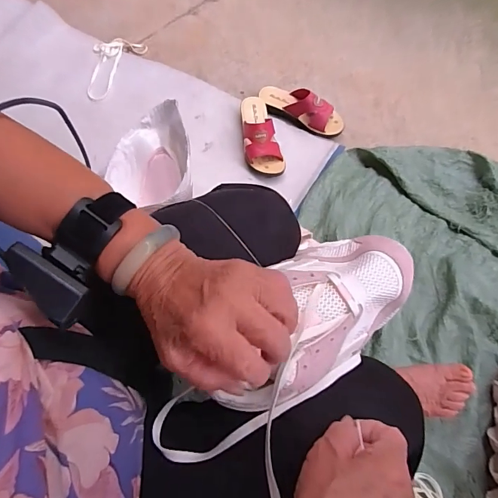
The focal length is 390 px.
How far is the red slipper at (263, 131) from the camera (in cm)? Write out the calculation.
Opposite edges: (246, 97), (269, 175)
Real span across the line of sight ≈ 20.0 cm
Span in pixels = √((269 − 246)² + (175 − 97)²) = 81 px
Depth = focal length × real span ÷ span in pixels = 390 × 20.0 ÷ 81 = 96.3 cm
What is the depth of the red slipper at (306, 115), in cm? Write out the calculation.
Opposite edges: (263, 87), (341, 132)
Real span across the line of sight ≈ 23.1 cm
Span in pixels = √((341 − 263)² + (132 − 87)²) = 90 px
Depth = focal length × real span ÷ span in pixels = 390 × 23.1 ÷ 90 = 100.1 cm
